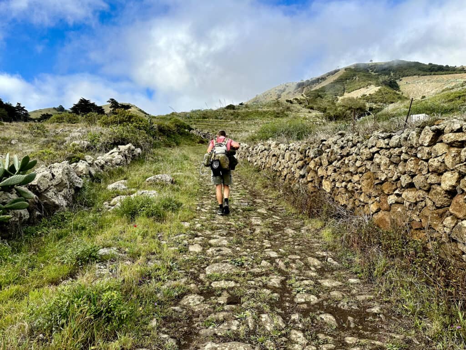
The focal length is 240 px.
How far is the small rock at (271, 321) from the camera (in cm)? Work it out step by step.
Opposite edges: (261, 322), (284, 322)
True size ≈ 23.3 cm
Size in pixels = 284 - 261 = 23 px
Distance = focal length * true size / size in pixels = 240 * 23.3 / 23 = 243.1 cm
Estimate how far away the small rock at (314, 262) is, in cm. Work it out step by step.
Opposite edges: (306, 259), (321, 264)
True size ≈ 24.1 cm
Size in pixels = sqrt((321 - 306)^2 + (264 - 259)^2) = 16 px
Distance = focal length * true size / size in pixels = 240 * 24.1 / 16 = 361.5 cm
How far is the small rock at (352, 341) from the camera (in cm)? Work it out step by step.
Opposite edges: (344, 339), (359, 340)
True size ≈ 13.5 cm
Size in pixels = sqrt((359 - 344)^2 + (340 - 339)^2) = 15 px
Distance = focal length * true size / size in pixels = 240 * 13.5 / 15 = 216.0 cm
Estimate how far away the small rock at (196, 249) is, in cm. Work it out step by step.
Opposite edges: (188, 248), (202, 248)
True size ≈ 24.5 cm
Size in pixels = 202 - 188 = 14 px
Distance = focal length * true size / size in pixels = 240 * 24.5 / 14 = 420.0 cm
